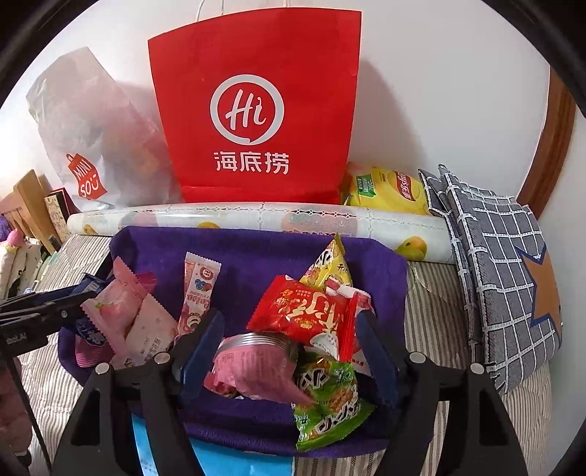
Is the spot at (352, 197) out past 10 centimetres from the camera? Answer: Yes.
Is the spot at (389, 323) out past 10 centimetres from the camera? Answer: Yes.
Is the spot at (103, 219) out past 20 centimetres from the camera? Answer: Yes.
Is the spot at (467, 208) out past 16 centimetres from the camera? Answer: Yes.
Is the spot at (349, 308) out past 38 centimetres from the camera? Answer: No.
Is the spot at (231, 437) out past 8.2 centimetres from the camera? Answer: Yes.
